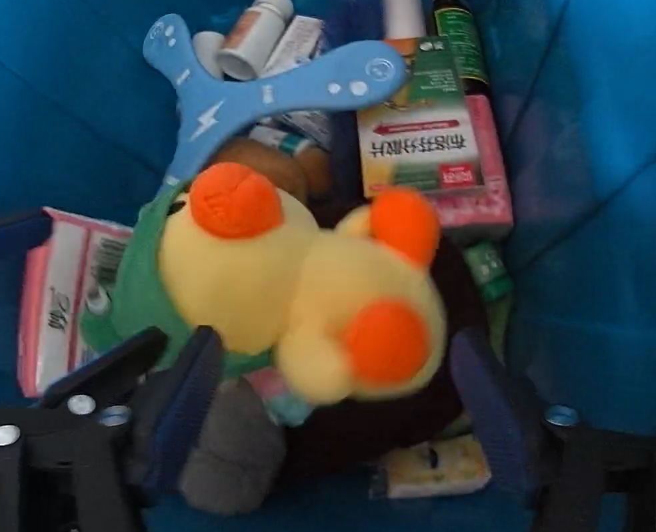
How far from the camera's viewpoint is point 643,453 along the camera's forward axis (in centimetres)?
6.2

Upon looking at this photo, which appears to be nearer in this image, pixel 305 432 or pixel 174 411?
pixel 174 411

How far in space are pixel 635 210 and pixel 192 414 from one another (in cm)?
15.7

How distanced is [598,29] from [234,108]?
0.743 ft

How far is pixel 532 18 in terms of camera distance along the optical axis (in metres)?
0.179

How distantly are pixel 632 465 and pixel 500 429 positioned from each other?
3.2 centimetres

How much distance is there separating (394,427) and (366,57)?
247mm

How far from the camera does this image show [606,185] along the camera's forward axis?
0.139 metres

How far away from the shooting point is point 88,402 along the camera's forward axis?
74 millimetres

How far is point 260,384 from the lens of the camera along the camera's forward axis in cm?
25.0

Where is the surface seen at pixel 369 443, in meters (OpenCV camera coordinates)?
(0.028, 0.125, 0.267)

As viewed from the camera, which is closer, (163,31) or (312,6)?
(163,31)

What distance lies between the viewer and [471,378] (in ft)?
0.322

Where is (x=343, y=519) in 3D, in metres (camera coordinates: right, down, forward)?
(0.008, 0.161, 0.223)

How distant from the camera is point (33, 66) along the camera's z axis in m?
0.219

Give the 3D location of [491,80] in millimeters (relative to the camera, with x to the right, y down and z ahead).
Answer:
(129, -144, 282)

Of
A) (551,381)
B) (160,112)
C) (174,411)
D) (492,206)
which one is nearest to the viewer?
(174,411)

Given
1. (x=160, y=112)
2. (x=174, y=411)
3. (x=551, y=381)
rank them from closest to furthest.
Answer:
(x=174, y=411), (x=551, y=381), (x=160, y=112)

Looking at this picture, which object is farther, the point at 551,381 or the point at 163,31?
the point at 163,31

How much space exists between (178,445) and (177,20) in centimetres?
35.2

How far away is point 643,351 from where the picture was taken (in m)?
0.117

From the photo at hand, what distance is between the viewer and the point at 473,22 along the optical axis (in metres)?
0.294

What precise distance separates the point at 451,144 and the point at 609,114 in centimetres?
14.8
